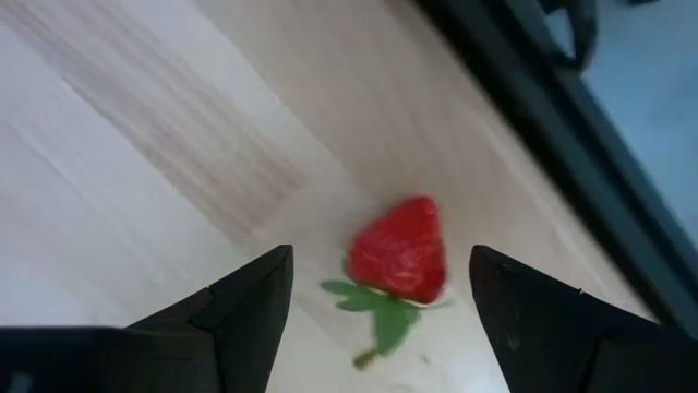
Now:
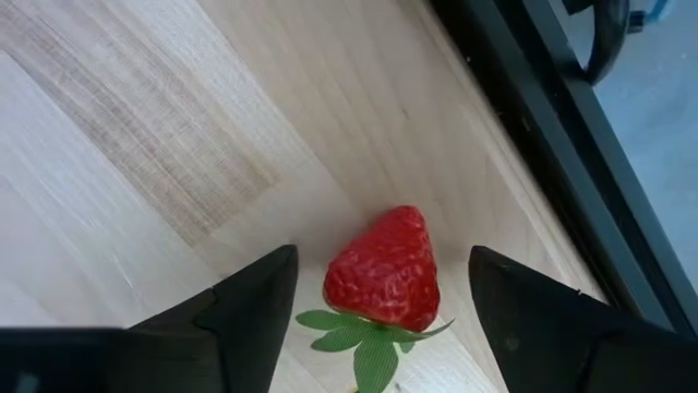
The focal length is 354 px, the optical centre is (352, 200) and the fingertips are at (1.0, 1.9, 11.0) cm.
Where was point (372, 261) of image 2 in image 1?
[388, 242]
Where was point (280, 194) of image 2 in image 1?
[307, 193]
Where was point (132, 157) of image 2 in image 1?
[184, 174]
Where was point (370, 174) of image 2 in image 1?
[384, 170]
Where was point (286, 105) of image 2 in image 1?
[306, 116]
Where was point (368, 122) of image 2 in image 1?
[380, 126]
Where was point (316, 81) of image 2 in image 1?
[330, 92]
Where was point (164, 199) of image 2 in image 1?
[212, 206]
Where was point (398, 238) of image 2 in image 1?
[412, 223]
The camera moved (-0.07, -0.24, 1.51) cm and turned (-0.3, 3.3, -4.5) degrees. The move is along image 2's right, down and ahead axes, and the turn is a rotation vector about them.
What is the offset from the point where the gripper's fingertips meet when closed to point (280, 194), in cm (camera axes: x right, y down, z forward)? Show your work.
Same point in image 1: (307, 193)
Lens distortion: small
Without the rotation = (307, 193) rotated by (0.3, -3.3, 4.5) degrees = (287, 187)
Disparity in x = 287 - 280 = 7 px, too small to triangulate
Depth ≈ 9.9 cm
Right of the camera = (x - centre x) * depth / focal length = (280 - 352) * 9.9 / 354 = -2.0 cm
Down from the camera = (y - centre y) * depth / focal length = (194 - 200) * 9.9 / 354 = -0.2 cm
From the fingertips = (right, down, depth) - fingertips = (-2.0, -0.2, 9.9) - (1.0, 1.9, 11.0) = (-3.0, -2.1, -1.1) cm
Between the fingers? no
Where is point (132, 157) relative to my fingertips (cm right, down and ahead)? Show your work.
Same point in image 1: (184, 174)
Lens distortion: small
Without the rotation = (184, 174) rotated by (0.3, -3.3, 4.5) degrees = (161, 157)
Disparity in x = 161 - 132 = 29 px
Pixels from centre = 161 - 352 = -191 px
Depth = (focal length * move right - pixels from centre * move ahead) / disparity = (354 * (-0.07) - (-191) * 1.51) / 29 = (-24.78 - (-288.41)) / 29 = 263.63 / 29 = 9.1 cm
Right of the camera = (x - centre x) * depth / focal length = (132 - 352) * 9.1 / 354 = -5.7 cm
Down from the camera = (y - centre y) * depth / focal length = (157 - 200) * 9.1 / 354 = -1.1 cm
From the fingertips = (right, down, depth) - fingertips = (-5.7, -1.1, 9.1) - (1.0, 1.9, 11.0) = (-6.7, -3.0, -1.9) cm
Between the fingers? no
